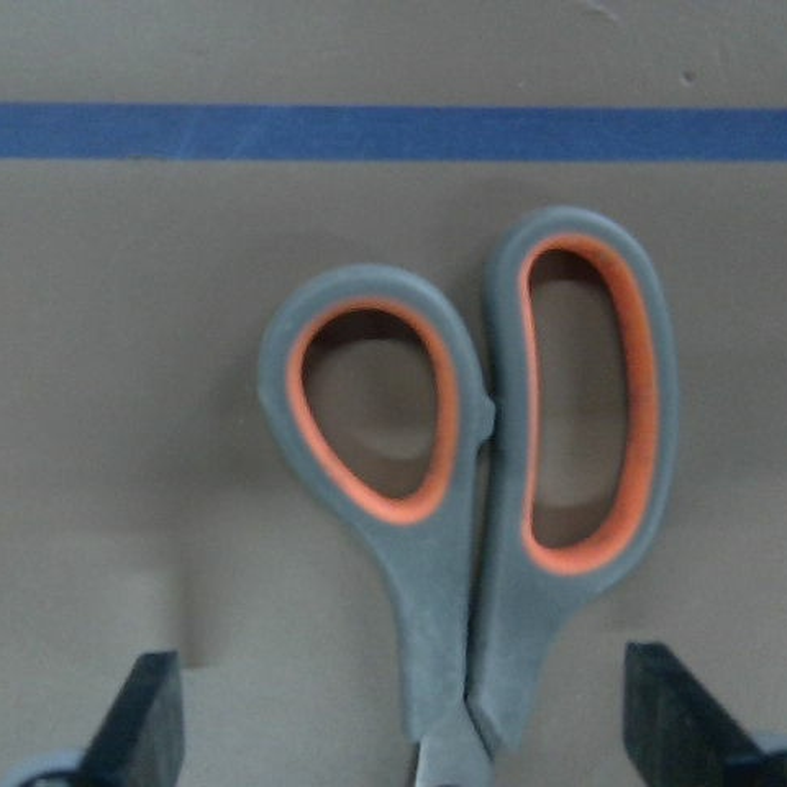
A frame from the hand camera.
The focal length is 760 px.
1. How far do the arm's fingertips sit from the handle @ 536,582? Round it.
Something like 4 centimeters.
